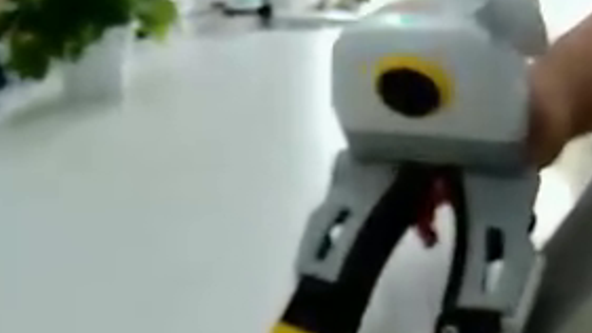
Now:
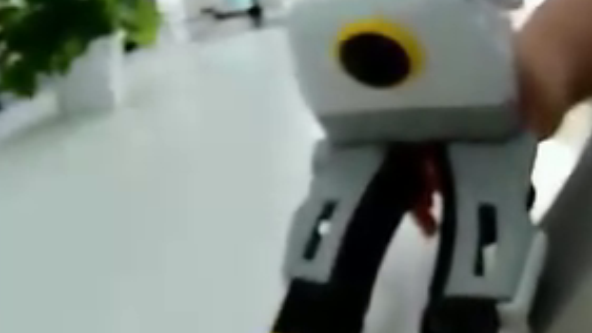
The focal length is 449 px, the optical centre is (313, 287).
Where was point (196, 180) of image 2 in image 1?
[209, 179]
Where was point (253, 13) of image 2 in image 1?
[263, 12]
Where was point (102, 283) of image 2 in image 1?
[115, 275]
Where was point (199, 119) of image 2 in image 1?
[209, 116]
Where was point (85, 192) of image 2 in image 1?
[95, 181]
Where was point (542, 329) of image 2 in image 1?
out of view
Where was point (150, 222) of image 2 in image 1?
[163, 218]
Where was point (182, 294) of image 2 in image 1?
[196, 292]
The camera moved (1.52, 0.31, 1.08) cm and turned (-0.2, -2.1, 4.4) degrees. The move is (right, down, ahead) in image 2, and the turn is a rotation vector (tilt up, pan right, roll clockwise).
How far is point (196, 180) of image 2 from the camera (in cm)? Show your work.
Same point in image 1: (209, 179)
Lens distortion: small
Without the rotation = (209, 179) rotated by (0.2, 2.1, -4.4) degrees = (218, 186)
Shift in x = 218 − 196 = 22 px
Pixels from centre = 218 − 313 = -95 px
Depth = (focal length × move right − pixels from centre × move ahead) / shift = (449 × 1.52 − (-95) × 1.08) / 22 = (682.48 − (-102.6)) / 22 = 785.08 / 22 = 35.7 cm
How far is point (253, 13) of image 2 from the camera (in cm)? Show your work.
Same point in image 1: (263, 12)
Lens distortion: too large to triangulate
Depth by eye ≈ 171.7 cm
